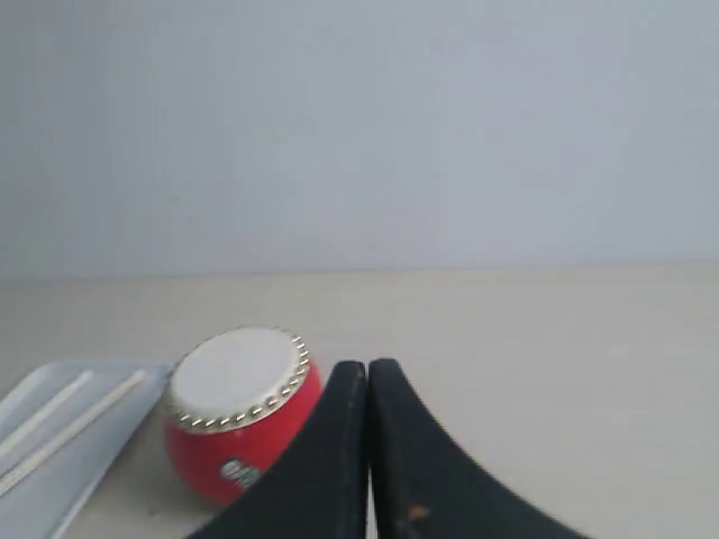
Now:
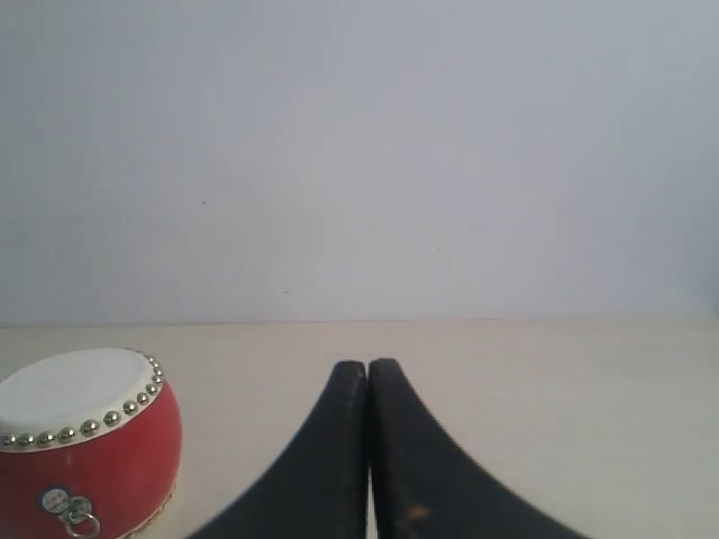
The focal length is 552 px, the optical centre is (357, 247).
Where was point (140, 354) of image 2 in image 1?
[288, 335]
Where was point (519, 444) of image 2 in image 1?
[650, 413]
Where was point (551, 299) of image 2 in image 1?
[692, 242]
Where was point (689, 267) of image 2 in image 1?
out of view
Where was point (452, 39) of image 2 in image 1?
out of view
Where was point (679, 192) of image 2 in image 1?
out of view
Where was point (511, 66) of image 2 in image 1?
out of view
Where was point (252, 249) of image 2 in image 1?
[372, 205]
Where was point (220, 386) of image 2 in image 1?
[353, 341]
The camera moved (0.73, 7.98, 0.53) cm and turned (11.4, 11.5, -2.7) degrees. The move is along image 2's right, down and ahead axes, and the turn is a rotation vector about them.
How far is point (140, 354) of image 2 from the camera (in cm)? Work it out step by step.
In image 1: (288, 335)
Lens distortion: small
Corrected for the turn = (288, 335) rotated by (-11.4, -11.5, 2.7) degrees = (156, 454)
Disparity in y = 454 - 354 = 100 px
Pixels from centre = 454 - 247 = 207 px
Depth = (focal length × move down - pixels from centre × move ahead) / disparity = (552 × 7.98 - 207 × 0.53) / 100 = (4404.96 - 109.71) / 100 = 4295.25 / 100 = 43.0 cm
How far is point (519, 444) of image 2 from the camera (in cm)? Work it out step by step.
In image 1: (650, 413)
Lens distortion: small
Corrected for the turn = (650, 413) rotated by (-11.4, -11.5, 2.7) degrees = (527, 534)
Disparity in y = 534 - 444 = 90 px
Pixels from centre = 534 - 247 = 287 px
Depth = (focal length × move down - pixels from centre × move ahead) / disparity = (552 × 7.98 - 287 × 0.53) / 90 = (4404.96 - 152.11) / 90 = 4252.85 / 90 = 47.3 cm
